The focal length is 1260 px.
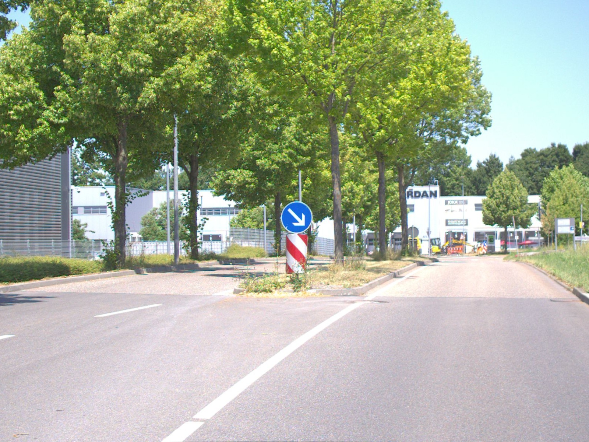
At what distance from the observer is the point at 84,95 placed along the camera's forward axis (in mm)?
32233

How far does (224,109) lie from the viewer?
3492cm

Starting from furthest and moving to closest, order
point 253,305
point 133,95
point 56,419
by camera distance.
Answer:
point 133,95 > point 253,305 > point 56,419

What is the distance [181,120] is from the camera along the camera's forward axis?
3818cm

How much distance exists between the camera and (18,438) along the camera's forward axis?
7.91 m

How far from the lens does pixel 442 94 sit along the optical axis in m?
41.5

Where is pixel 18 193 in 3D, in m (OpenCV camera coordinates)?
(-12.52, -1.26, 57.06)

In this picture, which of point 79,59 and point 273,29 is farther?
point 79,59

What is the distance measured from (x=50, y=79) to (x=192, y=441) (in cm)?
2712

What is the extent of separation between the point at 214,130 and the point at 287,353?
2954cm

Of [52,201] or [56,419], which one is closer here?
[56,419]

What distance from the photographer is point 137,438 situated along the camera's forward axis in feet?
26.4

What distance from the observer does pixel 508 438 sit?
858 cm

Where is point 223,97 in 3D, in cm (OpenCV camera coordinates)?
(-196, -337, 3462)

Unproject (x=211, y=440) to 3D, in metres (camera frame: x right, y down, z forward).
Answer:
(-0.53, 1.39, 8.01)

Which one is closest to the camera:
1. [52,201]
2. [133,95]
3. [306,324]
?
[306,324]

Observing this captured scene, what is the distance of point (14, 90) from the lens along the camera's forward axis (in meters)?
31.9

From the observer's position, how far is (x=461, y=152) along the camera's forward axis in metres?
56.3

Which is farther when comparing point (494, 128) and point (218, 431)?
point (494, 128)

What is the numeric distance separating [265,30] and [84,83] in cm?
571

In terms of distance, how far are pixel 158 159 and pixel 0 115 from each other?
379 inches

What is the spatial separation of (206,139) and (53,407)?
3273cm

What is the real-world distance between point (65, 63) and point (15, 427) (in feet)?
83.2
